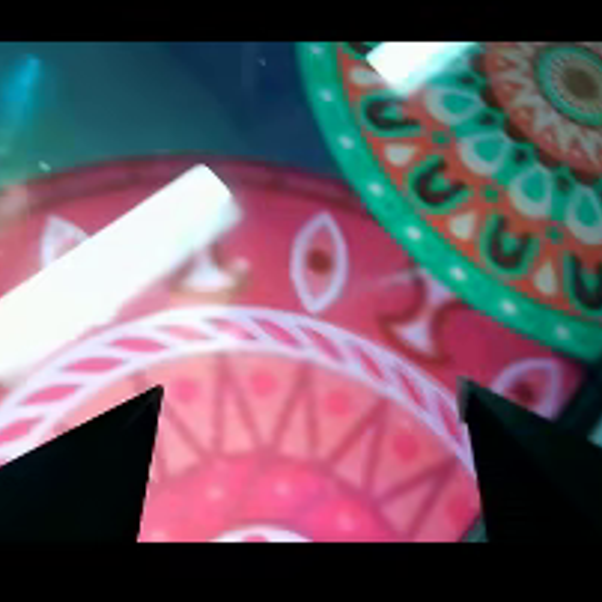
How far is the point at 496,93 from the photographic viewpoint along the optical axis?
0.638 meters

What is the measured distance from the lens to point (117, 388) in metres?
0.460

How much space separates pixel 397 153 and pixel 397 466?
252 mm

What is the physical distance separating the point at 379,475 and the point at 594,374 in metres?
0.203

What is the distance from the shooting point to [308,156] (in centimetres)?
56.2

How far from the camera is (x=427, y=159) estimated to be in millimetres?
591

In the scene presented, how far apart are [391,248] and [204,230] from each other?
0.144 m

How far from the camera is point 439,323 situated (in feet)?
1.767

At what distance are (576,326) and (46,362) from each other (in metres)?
0.400

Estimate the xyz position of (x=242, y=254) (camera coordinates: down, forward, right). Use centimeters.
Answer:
(-3.3, 51.6, -4.2)

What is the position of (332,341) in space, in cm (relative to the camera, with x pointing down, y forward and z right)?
(2.9, 51.0, 2.2)

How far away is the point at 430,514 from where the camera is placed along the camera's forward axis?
1.591ft

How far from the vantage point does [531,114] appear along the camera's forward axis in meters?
0.640

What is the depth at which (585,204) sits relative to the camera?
619mm

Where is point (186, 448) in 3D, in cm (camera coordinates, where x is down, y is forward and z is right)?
(9.5, 45.8, -7.4)

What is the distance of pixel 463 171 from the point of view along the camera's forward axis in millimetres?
596

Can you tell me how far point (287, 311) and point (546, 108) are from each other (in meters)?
0.324

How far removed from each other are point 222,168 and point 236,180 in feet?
0.047
